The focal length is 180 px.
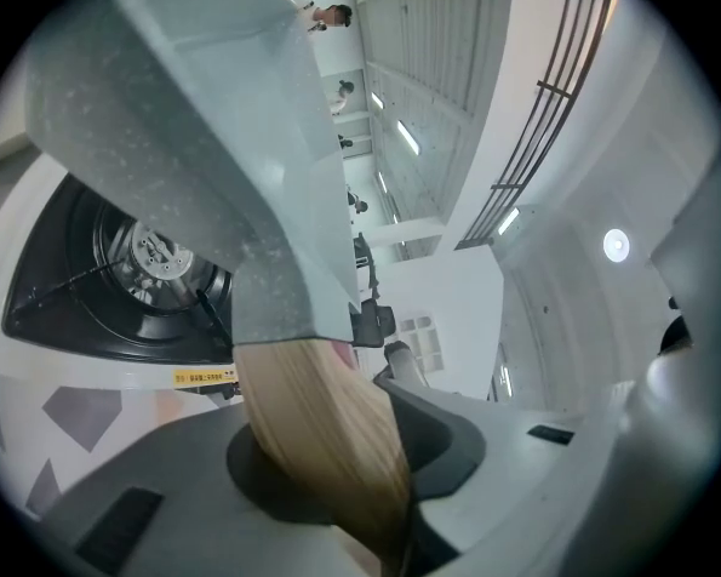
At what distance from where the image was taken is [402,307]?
10.649 feet

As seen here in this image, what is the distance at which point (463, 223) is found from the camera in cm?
273.6

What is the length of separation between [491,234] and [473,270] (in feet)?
3.567

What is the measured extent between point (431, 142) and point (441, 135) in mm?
389

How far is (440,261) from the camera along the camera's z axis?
3.518 m

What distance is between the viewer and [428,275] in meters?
3.425

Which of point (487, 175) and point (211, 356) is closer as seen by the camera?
point (211, 356)

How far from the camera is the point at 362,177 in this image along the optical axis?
575.4 centimetres

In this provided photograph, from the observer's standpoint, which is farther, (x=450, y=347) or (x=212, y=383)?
(x=450, y=347)

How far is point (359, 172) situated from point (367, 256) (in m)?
5.130

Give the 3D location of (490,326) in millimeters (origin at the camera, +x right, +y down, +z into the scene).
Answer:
(2431, 716, 2988)

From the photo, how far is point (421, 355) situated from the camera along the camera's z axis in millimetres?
2893

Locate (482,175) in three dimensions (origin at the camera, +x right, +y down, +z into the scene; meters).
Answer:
(1.525, -1.402, 1.809)

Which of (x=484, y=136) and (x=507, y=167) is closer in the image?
(x=484, y=136)

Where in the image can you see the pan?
[210,133]

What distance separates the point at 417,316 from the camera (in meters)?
3.156

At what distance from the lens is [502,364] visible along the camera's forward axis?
5.155 m

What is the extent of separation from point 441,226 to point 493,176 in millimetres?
1130
